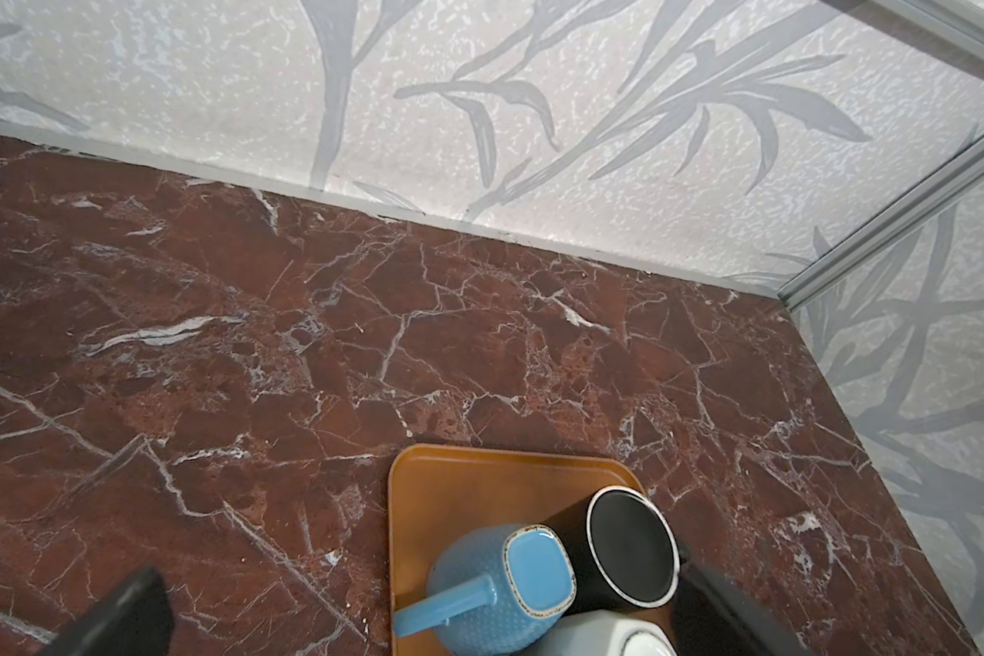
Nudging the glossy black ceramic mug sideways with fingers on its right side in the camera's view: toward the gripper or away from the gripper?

Toward the gripper.

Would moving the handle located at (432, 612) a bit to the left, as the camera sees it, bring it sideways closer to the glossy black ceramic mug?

No.

